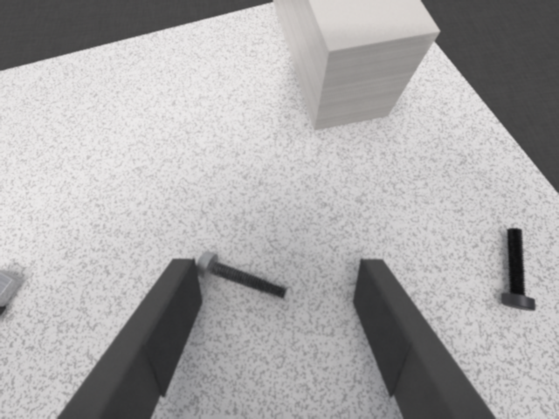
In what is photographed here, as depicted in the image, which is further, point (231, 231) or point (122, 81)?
point (122, 81)

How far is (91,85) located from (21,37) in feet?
0.255

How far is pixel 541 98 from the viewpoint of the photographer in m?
0.128

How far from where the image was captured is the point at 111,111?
0.132 meters

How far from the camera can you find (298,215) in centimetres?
10.9

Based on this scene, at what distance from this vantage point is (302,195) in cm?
11.2

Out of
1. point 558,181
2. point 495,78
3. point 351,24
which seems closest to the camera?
point 351,24

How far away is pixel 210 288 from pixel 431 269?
99 millimetres

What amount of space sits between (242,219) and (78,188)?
88mm

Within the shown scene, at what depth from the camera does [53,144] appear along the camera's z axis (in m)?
0.125

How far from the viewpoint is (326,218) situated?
0.108m

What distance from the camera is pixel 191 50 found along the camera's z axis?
0.479 ft

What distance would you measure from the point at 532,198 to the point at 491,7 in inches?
5.61

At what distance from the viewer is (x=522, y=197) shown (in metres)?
0.109

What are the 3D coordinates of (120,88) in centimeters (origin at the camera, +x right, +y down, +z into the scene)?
(-9.7, -7.4, 13.7)

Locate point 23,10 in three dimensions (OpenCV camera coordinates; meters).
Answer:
(-0.189, -0.147, 0.164)

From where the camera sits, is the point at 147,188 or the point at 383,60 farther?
the point at 147,188
